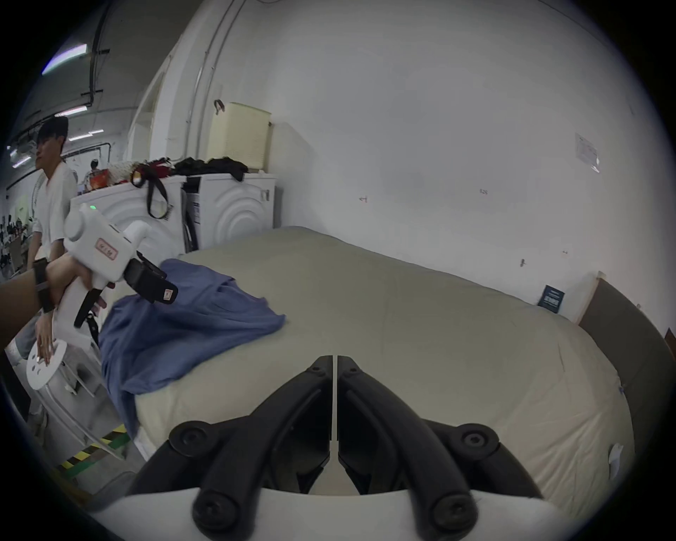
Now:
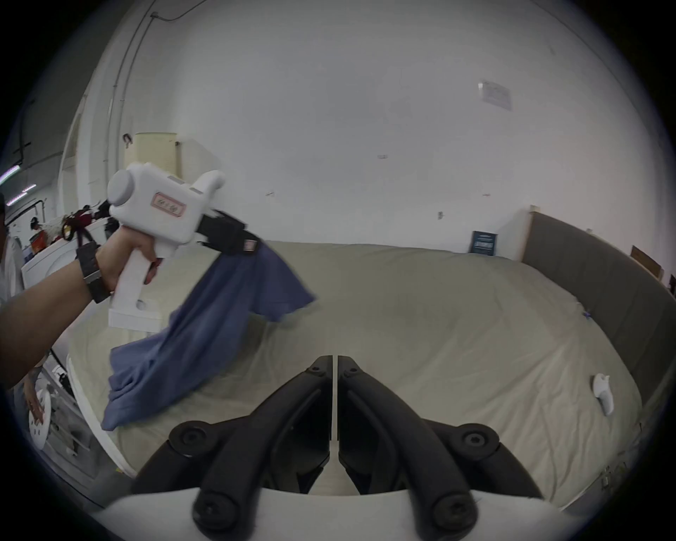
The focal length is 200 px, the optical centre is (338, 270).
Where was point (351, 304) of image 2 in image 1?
[450, 337]
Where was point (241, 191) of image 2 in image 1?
[332, 188]
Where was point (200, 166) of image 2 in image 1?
[291, 152]
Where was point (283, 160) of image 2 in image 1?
[384, 169]
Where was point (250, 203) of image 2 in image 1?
[339, 203]
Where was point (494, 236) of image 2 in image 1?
[562, 294]
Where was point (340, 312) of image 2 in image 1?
[442, 345]
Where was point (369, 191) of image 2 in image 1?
[464, 222]
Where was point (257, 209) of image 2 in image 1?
[345, 210]
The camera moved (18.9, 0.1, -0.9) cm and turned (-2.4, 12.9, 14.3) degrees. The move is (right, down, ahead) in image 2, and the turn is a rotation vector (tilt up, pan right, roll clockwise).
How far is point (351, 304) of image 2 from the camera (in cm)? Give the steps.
Match in image 1: (450, 337)
Lens distortion: too large to triangulate
Depth by eye ≈ 54.5 cm
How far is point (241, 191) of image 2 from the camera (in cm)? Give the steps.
Match in image 1: (332, 188)
Lens distortion: too large to triangulate
Depth by eye ≈ 111.0 cm
